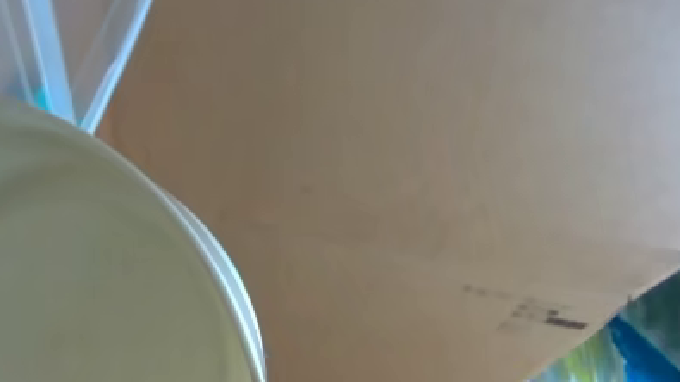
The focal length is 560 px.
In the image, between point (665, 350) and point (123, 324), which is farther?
point (665, 350)

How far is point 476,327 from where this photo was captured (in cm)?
96.3

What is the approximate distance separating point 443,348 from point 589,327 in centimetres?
23.8

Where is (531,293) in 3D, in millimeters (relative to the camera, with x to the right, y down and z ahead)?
(285, 156, 880)

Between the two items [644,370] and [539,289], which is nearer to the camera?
[539,289]

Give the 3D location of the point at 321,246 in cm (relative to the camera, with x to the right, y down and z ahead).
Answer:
(-3.0, 8.2, 82.1)

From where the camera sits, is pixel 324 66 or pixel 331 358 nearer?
pixel 324 66

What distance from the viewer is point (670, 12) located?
0.546 metres

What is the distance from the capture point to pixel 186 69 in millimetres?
603

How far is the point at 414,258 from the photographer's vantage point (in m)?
0.832

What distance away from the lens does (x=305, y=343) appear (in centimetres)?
104.5

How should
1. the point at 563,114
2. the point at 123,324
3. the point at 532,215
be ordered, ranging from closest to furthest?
the point at 123,324, the point at 563,114, the point at 532,215

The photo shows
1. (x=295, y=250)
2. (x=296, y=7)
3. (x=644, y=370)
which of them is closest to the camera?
(x=296, y=7)

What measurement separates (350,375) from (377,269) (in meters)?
0.383

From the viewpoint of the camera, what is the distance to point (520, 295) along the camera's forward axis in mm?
885

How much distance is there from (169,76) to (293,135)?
0.156 meters

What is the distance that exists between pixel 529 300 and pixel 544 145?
1.071 feet

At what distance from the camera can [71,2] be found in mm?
445

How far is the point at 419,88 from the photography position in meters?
0.610

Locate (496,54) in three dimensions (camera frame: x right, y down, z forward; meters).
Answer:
(0.150, -0.133, 0.580)

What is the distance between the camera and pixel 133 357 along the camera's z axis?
125 mm

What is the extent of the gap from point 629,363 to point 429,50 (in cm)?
141.6

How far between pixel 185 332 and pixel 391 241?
0.689 metres
